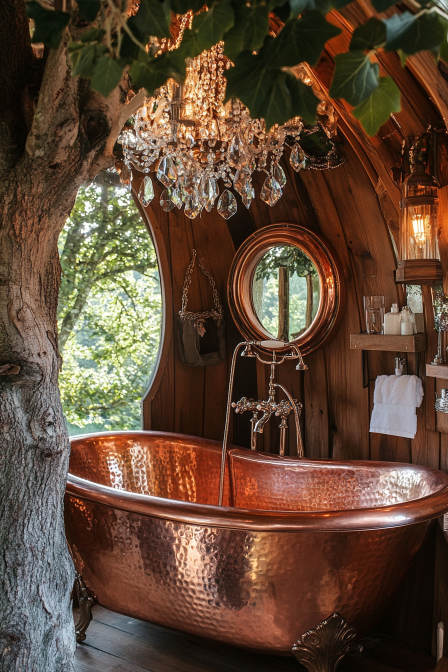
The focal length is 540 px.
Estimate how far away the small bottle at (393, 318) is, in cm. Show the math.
Edges: (393, 303), (393, 334)
Real span ≈ 13.8 cm
Apparent span = 334 - 303 = 31 px
Distance = focal length * real span / apparent span = 540 * 13.8 / 31 = 240.4 cm
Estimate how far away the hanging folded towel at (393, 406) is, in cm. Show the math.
Edges: (396, 375), (396, 435)
Real span ≈ 27.1 cm
Apparent span = 435 - 375 = 60 px
Distance = focal length * real span / apparent span = 540 * 27.1 / 60 = 243.9 cm
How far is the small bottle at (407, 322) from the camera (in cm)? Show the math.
Edges: (406, 305), (408, 334)
Real span ≈ 12.7 cm
Apparent span = sqrt((408 - 406)^2 + (334 - 305)^2) = 29 px
Distance = focal length * real span / apparent span = 540 * 12.7 / 29 = 236.5 cm
